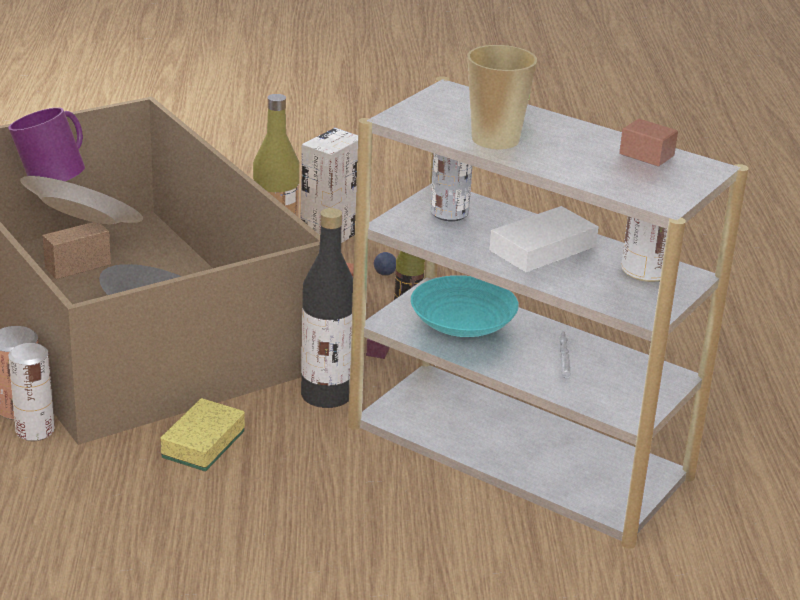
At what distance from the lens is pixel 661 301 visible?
6.098ft

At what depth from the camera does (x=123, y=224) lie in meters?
2.751

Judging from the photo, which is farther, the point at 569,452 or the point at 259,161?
the point at 259,161

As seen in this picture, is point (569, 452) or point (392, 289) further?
point (392, 289)

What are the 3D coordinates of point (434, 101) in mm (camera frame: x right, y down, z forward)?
(46, -264, 2082)

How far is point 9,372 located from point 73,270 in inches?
16.85

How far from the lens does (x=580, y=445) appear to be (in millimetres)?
2215

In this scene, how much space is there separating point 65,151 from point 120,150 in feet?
0.673

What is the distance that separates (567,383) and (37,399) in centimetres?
72.4

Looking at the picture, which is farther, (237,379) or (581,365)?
(237,379)

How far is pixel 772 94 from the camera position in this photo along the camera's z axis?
134.36 inches

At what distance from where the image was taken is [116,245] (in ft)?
8.805

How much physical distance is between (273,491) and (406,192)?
3.090 feet

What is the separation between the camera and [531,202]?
2905mm

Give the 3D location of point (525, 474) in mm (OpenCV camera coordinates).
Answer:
(172, 239, 2150)

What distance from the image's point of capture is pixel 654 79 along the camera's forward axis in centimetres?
345.7

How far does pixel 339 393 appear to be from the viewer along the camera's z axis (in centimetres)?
228.6
